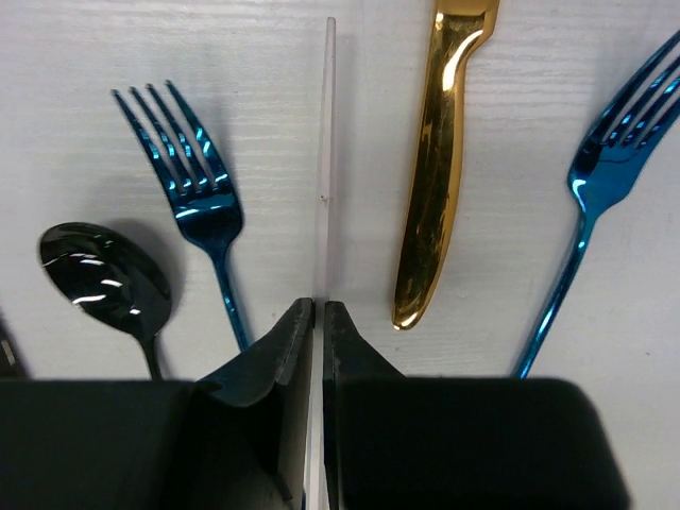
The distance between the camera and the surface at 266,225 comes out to 0.146 m.
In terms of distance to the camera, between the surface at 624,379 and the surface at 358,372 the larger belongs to the surface at 624,379.
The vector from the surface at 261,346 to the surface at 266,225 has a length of 0.059 m.
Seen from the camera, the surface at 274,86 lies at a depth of 0.128 m.
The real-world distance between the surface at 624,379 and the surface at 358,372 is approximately 0.154 m.
